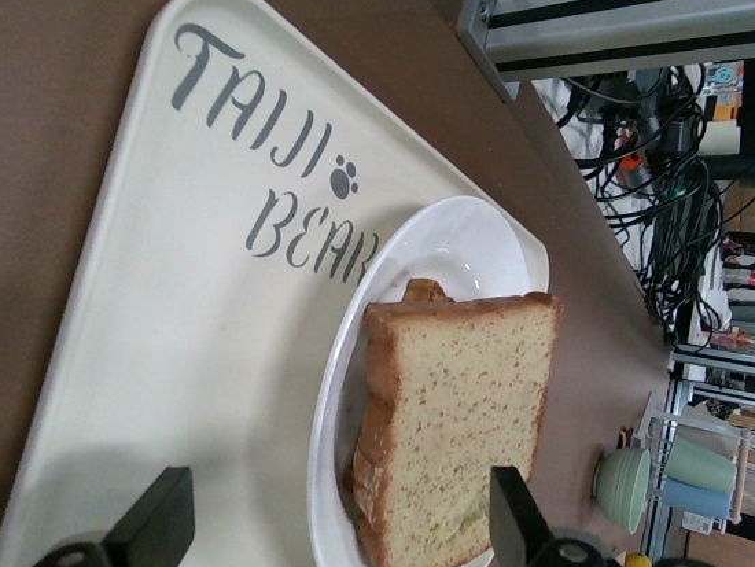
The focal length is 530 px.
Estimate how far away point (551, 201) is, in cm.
47.9
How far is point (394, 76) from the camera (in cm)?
27.3
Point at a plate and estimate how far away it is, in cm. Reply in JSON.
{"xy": [459, 242], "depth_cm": 30.0}
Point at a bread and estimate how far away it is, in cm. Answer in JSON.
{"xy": [456, 369], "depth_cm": 24.1}
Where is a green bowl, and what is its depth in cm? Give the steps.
Location: (621, 482)
Opposite edges: (615, 523), (626, 448)
Size in pixels = √((626 − 615)² + (523 − 448)²) = 76 px
Physical size ≈ 10.3 cm
Distance from the camera = focal length × physical size ÷ size in pixels = 530 × 10.3 ÷ 76 = 71.8 cm
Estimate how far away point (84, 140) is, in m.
0.156
